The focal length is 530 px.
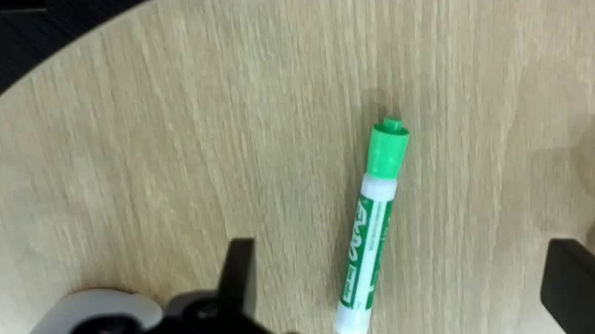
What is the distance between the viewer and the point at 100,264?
0.993 feet

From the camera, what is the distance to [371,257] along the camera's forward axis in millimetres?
267

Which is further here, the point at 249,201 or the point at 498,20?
the point at 249,201

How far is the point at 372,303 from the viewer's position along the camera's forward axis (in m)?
0.283

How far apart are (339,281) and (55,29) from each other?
97.2cm

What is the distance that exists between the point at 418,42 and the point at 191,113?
0.114 m

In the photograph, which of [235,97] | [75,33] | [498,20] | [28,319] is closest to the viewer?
[498,20]

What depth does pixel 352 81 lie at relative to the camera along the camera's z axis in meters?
0.256

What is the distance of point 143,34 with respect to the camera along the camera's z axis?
25.8cm

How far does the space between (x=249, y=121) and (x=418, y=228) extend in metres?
0.103

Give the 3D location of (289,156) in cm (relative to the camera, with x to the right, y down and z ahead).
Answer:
(-0.4, -0.5, 27.0)

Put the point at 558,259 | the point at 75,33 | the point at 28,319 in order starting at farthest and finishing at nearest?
the point at 75,33 → the point at 28,319 → the point at 558,259

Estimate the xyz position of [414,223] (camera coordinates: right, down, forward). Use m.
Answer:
(0.061, 0.029, 0.277)

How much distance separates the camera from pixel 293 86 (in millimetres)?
259

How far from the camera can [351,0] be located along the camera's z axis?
24.4 cm

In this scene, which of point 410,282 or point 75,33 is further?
point 75,33

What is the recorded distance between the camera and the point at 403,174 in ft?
0.881

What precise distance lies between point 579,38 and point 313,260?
0.541 ft

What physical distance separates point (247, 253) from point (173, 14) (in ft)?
0.499

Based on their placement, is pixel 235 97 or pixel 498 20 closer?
pixel 498 20

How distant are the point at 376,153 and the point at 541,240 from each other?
0.101 meters

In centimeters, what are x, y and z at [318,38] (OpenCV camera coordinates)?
(1.0, -5.9, 25.1)

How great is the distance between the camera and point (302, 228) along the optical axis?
283 mm
